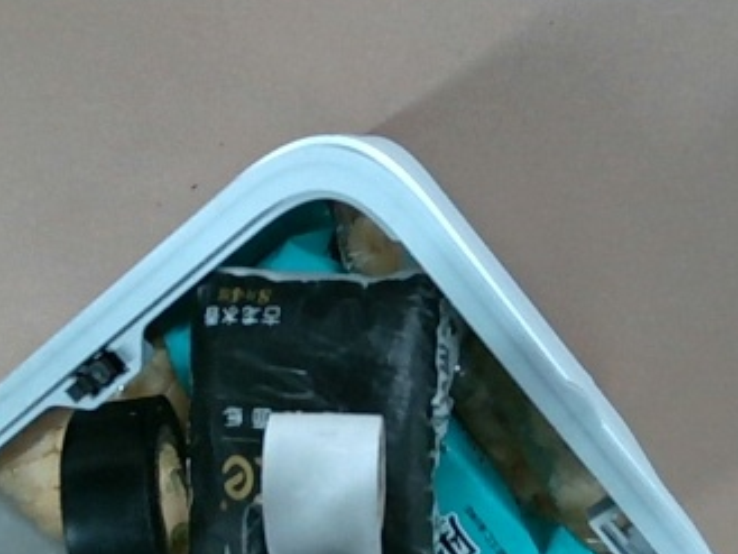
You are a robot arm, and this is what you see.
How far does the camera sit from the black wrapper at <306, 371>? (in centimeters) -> Approximately 16.6 cm
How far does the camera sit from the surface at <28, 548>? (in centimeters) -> Approximately 19.7 cm
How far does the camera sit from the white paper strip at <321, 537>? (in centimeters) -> Approximately 14.3 cm
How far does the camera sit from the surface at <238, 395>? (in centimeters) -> Approximately 16.7 cm
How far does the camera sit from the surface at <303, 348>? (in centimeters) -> Approximately 16.6 cm
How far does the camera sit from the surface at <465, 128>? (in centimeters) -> Approximately 26.9 cm
